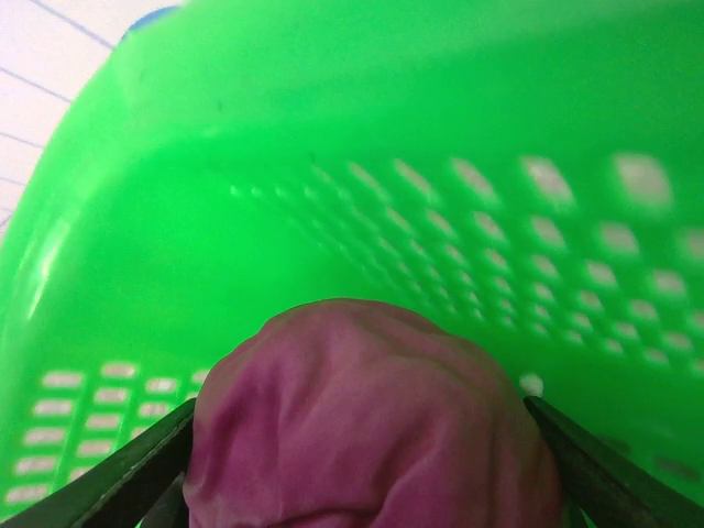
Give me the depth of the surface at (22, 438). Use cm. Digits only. 10.2
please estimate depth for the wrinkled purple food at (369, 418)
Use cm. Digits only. 5.8
